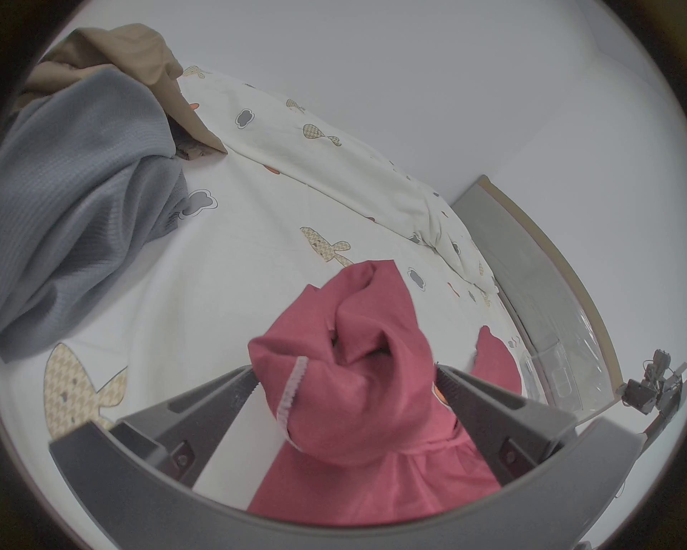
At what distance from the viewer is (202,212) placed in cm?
14.2

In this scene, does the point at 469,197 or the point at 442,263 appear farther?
the point at 469,197

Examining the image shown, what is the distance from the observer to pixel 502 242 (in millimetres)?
858

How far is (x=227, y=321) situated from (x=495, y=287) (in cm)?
77.2

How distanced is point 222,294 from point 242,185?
0.531 feet

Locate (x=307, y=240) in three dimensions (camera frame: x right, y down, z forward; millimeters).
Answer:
(-41, -40, 207)

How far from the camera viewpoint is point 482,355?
0.276 m

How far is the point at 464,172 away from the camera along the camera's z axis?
932 millimetres

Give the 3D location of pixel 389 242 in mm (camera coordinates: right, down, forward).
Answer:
(88, -62, 344)

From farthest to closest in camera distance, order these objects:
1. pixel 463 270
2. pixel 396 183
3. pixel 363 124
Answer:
pixel 363 124
pixel 463 270
pixel 396 183

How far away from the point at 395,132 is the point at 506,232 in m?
0.817

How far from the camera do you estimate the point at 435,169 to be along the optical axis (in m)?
0.888

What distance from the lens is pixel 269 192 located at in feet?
0.750

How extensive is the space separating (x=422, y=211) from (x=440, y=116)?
2.284 ft

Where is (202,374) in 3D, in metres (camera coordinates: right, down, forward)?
(-0.078, 0.055, 0.080)

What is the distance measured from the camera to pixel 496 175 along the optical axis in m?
0.986

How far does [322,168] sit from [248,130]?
16.8 centimetres

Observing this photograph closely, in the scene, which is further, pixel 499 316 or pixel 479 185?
pixel 479 185

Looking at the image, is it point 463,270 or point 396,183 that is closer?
point 396,183

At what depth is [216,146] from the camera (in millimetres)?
200

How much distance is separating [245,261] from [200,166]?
0.173 m

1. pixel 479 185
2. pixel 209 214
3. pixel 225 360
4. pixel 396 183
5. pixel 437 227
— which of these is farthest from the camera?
pixel 479 185

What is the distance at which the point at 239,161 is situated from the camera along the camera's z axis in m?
0.239
